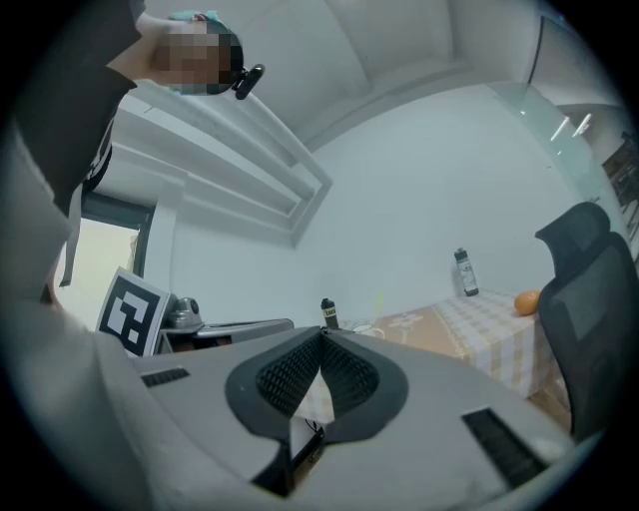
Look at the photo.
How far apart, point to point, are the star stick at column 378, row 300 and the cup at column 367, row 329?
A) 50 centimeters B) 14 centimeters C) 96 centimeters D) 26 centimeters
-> A
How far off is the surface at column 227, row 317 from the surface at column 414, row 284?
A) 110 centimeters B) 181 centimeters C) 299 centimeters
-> A
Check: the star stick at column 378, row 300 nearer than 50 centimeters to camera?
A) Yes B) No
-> B
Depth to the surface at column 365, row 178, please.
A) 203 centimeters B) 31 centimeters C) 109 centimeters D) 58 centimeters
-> C
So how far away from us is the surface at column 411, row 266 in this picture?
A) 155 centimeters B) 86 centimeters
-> B
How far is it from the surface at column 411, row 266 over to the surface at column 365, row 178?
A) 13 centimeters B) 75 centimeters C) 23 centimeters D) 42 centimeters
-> B
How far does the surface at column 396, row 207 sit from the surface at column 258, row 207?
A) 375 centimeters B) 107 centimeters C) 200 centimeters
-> B
